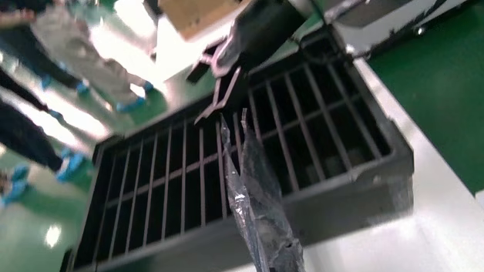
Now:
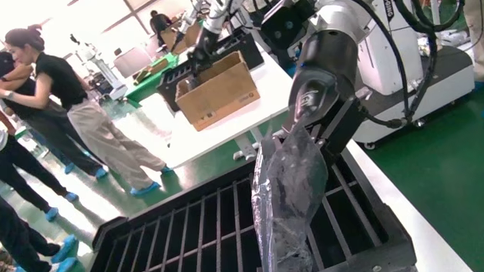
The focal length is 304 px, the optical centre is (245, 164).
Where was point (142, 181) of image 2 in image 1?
[126, 96]
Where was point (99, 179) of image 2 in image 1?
[80, 94]
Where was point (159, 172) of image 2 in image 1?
[142, 88]
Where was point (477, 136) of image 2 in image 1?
[477, 44]
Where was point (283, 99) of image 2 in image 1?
hidden
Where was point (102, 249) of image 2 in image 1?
[102, 165]
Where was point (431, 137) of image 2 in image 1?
[430, 46]
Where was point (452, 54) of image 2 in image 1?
out of view
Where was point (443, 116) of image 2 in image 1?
[445, 22]
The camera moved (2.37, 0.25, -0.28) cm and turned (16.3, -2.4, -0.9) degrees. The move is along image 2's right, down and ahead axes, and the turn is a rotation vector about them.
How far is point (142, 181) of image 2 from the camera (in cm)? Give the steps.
Match in image 1: (126, 96)
Lens distortion: small
With the camera's turn undone = (126, 96) rotated by (-16.3, 2.4, 0.9) degrees = (143, 182)
Parallax in x = 143 - 142 = 1 px, too small to triangulate
Depth ≈ 267.2 cm
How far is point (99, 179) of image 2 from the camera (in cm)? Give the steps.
Match in image 1: (80, 94)
Lens distortion: small
With the camera's turn undone = (80, 94) rotated by (-16.3, 2.4, 0.9) degrees = (100, 180)
Parallax in x = 100 - 99 = 1 px, too small to triangulate
Depth ≈ 359.8 cm
